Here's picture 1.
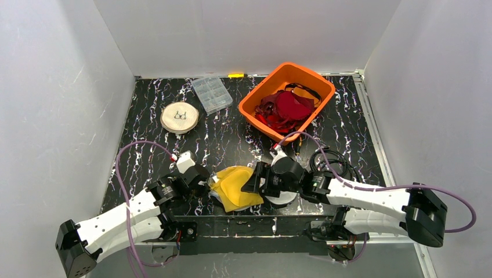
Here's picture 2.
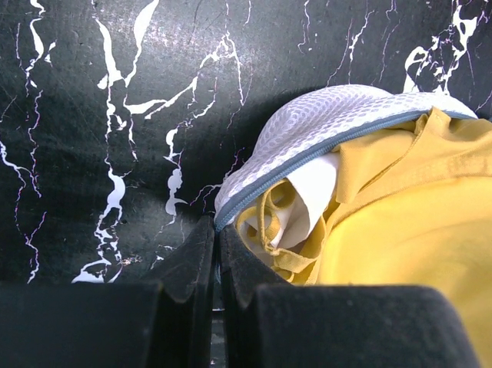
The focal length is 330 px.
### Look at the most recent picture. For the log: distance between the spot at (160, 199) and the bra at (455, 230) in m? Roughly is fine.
0.16 metres.

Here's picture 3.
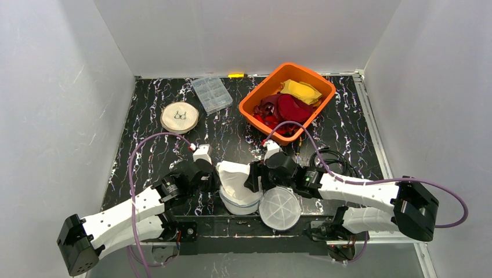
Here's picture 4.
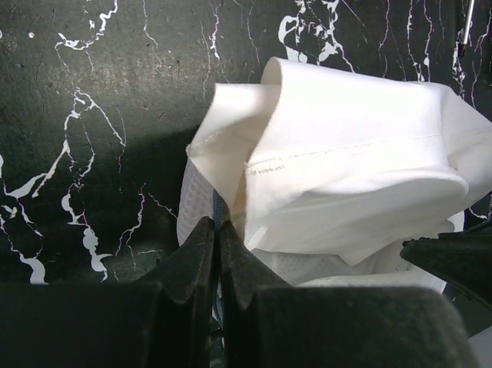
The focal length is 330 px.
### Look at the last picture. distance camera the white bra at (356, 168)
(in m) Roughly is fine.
0.12 metres.

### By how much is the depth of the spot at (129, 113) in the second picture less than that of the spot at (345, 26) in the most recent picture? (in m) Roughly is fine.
0.09 metres.

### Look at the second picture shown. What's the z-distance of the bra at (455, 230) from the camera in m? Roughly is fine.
0.17 metres.

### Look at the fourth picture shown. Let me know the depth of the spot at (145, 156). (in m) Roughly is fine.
0.20 metres.

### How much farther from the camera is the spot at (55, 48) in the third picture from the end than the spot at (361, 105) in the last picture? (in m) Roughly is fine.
0.03 metres.

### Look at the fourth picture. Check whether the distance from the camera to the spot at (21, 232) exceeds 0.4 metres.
No.

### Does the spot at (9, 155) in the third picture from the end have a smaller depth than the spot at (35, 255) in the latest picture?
Yes.

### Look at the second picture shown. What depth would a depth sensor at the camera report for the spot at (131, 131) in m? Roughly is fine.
0.18 metres.

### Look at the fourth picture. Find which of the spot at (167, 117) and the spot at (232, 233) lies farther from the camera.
The spot at (167, 117).

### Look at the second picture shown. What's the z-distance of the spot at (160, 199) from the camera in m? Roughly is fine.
0.19 metres.

